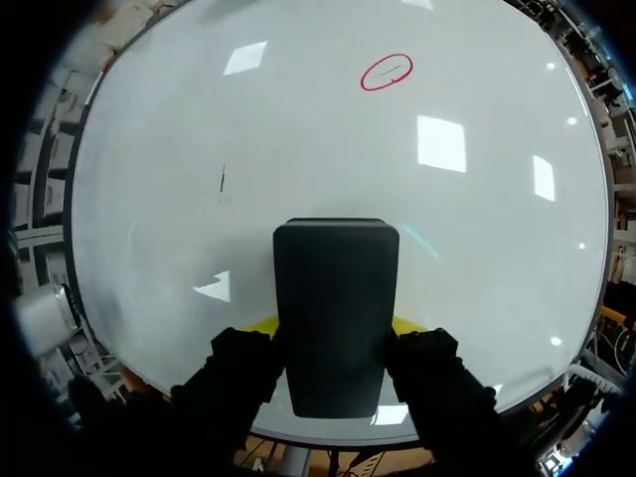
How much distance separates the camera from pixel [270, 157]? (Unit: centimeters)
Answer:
11.0 centimeters
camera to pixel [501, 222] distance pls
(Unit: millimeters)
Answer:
101 millimeters
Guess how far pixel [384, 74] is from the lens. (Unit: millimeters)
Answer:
98 millimeters
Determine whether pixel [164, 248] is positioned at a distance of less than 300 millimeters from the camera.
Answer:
yep
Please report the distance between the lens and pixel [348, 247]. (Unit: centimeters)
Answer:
7.8 centimeters
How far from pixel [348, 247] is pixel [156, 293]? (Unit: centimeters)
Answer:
16.9 centimeters
